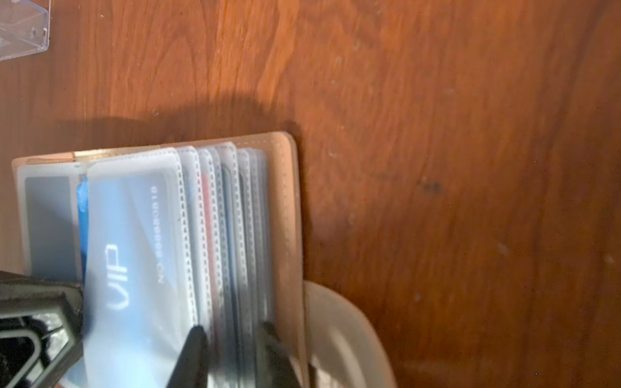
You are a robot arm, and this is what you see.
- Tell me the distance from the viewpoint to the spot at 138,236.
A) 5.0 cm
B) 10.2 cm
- B
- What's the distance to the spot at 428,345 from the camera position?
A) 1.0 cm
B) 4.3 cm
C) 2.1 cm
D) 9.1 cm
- D
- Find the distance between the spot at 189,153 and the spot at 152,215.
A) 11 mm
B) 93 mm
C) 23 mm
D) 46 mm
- C
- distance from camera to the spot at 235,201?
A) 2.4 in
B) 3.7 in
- B
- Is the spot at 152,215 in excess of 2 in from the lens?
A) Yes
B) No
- A
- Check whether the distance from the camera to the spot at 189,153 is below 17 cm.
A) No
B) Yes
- B
